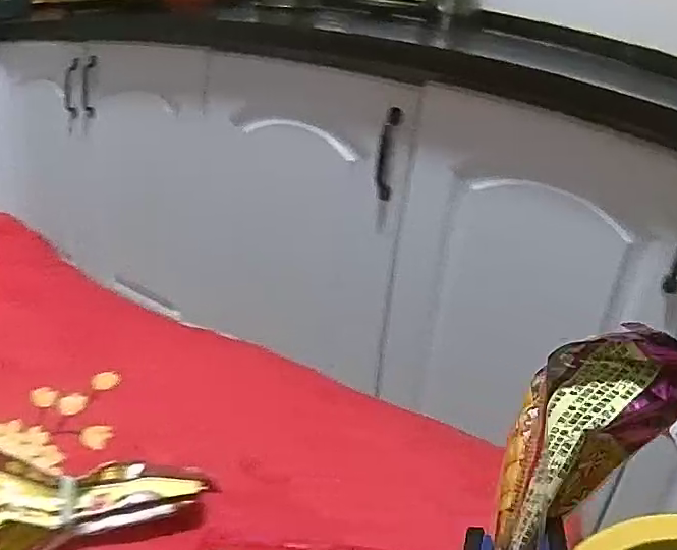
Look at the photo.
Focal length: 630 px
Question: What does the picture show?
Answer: It shows shiny packages on and near a red cloth, with white kitchen-style cabinets and a dark countertop behind.

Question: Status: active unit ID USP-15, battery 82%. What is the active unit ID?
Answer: The active unit ID is USP-15.

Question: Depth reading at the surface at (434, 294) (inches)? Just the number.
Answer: 33.7

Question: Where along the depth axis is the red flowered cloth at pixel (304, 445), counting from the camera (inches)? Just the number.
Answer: 13.4

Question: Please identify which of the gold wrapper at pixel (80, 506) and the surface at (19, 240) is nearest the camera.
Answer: gold wrapper at pixel (80, 506)

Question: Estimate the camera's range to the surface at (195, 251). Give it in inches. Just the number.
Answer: 44.5

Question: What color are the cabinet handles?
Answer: The cabinet handles are dark, close to black.

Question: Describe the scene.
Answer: A red cloth with a yellowish floral design covers a surface in front of white cabinets with dark handles. A shiny gold package lies on the cloth at the lower left, and a colorful, crinkled package stands at the lower right. Part of a yellow rounded object shows in the bottom right corner.

